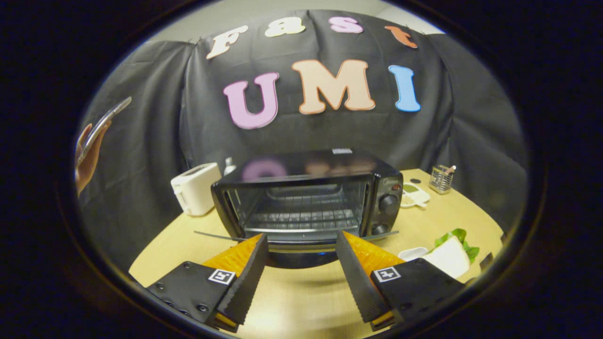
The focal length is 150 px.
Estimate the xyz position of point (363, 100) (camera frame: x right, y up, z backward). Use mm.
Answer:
(277, 403, -609)

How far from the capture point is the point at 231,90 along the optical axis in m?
0.628

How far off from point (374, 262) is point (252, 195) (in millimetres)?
329

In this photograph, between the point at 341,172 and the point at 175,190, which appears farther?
the point at 175,190

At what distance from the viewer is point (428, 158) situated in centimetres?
69.4

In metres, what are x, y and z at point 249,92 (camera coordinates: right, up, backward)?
(-0.280, 0.484, -0.633)

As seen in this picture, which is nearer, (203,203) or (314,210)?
(314,210)

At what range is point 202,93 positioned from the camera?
62.7 cm

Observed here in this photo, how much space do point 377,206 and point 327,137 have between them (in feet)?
1.735

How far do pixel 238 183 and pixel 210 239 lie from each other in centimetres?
26.1

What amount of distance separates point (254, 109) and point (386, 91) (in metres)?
0.673

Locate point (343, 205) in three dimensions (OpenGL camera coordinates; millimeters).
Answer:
(105, -91, -402)

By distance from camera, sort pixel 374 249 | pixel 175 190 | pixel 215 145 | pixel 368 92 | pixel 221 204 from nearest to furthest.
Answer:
1. pixel 374 249
2. pixel 221 204
3. pixel 175 190
4. pixel 368 92
5. pixel 215 145

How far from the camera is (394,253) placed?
26.2cm

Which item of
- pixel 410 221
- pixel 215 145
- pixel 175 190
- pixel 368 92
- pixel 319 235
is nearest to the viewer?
pixel 319 235

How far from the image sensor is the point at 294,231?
0.306 m

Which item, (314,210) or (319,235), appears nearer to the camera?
(319,235)

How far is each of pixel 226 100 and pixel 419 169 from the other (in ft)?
3.822

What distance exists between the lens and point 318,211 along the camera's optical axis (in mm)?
387

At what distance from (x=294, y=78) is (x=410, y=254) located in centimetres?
83.7

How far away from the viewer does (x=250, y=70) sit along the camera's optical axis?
1.901 feet

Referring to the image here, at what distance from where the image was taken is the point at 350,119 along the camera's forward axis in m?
0.653

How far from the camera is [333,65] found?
544mm
